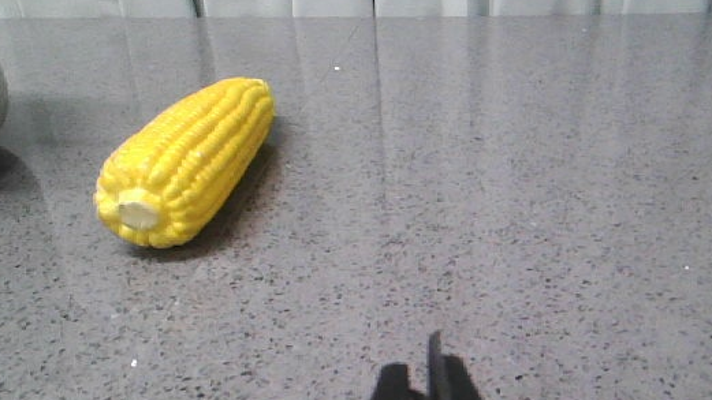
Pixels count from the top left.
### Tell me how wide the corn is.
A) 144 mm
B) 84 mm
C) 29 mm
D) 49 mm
D

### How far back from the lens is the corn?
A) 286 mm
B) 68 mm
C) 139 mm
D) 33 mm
A

